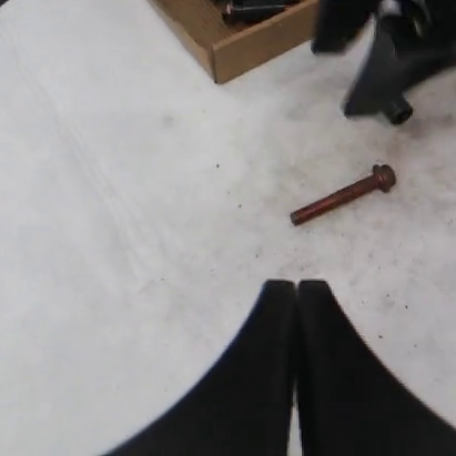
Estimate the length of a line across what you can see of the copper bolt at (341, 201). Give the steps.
Real size ≈ 6.7 cm
Opposite edges: (305, 222), (393, 172)
Size in the image = √((393 − 305)² + (222 − 172)²) = 101 px
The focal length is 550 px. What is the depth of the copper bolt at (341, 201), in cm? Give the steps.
Depth = focal length × real size ÷ size in the image = 550 × 6.7 ÷ 101 = 36.5 cm
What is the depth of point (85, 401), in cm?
29.9
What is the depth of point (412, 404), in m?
0.072
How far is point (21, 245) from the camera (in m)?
0.350
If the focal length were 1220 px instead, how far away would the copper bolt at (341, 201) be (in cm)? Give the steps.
Depth = focal length × real size ÷ size in the image = 1220 × 6.7 ÷ 101 = 80.9 cm
